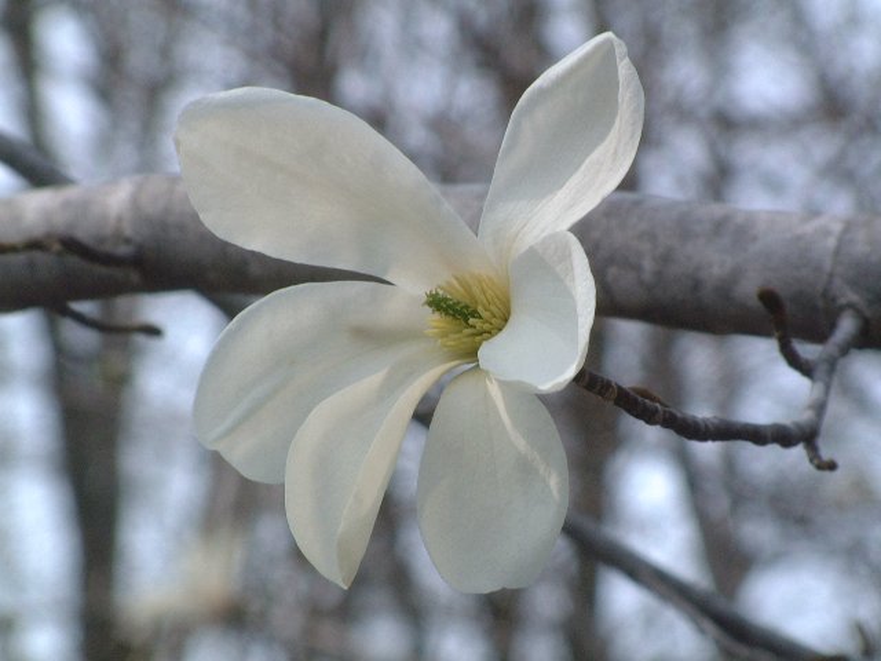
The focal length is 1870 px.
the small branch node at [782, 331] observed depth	0.366 m.
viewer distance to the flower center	0.344 m.
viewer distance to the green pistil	0.344 m.
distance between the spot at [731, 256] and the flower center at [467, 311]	0.076 m.
